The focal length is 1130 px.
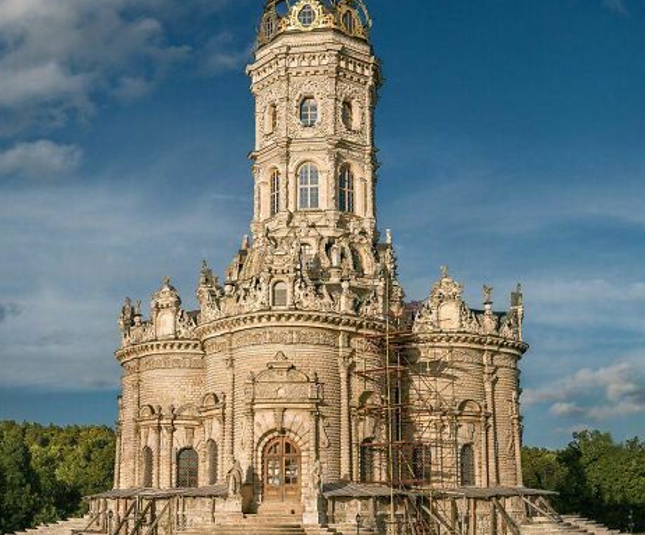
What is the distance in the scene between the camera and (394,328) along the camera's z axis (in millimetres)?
65961

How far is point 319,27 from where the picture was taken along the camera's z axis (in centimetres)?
7451

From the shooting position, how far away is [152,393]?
72.1 metres

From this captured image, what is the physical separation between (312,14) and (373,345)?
24.0 metres

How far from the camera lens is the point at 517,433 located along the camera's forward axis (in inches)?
2720

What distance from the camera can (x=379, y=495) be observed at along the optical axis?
57.7m

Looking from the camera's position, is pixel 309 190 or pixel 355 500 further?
pixel 309 190

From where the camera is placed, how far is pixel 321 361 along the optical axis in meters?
62.1

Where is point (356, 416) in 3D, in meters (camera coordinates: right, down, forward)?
(1.89, 8.24, 62.77)

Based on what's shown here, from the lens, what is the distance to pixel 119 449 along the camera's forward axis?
74.9 metres

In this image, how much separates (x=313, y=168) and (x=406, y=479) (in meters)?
21.4

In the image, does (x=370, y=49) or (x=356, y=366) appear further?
(x=370, y=49)

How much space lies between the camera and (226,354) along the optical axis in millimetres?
64557

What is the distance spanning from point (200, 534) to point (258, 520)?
143 inches

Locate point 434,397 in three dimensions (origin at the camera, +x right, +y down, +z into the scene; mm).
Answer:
(6608, 7618, 66696)

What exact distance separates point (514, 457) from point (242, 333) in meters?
18.8

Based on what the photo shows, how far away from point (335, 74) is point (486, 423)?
80.5ft

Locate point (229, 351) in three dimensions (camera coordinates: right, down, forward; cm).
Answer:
(-524, 471, 6401)

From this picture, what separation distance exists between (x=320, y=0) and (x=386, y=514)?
3525 cm

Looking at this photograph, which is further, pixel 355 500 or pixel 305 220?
pixel 305 220

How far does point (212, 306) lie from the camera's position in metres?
67.1
